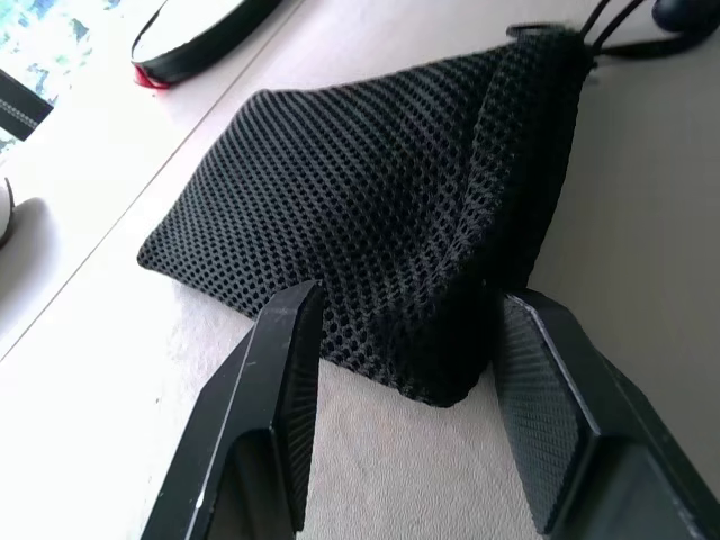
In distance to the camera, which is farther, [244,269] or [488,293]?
[244,269]

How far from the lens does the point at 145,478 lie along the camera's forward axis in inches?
6.16

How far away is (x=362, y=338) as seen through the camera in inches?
4.46

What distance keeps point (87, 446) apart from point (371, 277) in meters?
0.148

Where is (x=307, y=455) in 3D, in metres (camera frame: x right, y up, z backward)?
(-0.009, -0.031, -0.075)

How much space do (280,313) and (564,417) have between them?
48 millimetres

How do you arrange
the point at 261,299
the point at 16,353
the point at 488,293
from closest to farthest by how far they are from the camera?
the point at 488,293, the point at 261,299, the point at 16,353

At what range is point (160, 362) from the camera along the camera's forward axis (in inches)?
7.22

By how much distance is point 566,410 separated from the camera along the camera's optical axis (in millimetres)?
61

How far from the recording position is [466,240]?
0.342ft

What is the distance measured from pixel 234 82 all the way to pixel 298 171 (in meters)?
0.170

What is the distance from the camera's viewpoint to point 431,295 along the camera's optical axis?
0.099 m

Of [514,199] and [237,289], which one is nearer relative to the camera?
[514,199]

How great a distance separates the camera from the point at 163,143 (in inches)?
12.26

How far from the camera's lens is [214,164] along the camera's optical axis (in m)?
0.210

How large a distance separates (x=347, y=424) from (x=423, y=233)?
5.6 cm

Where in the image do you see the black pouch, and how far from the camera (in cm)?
(371, 215), 13.3 cm

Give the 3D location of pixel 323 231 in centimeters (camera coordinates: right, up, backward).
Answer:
(-1.2, 1.3, -14.3)
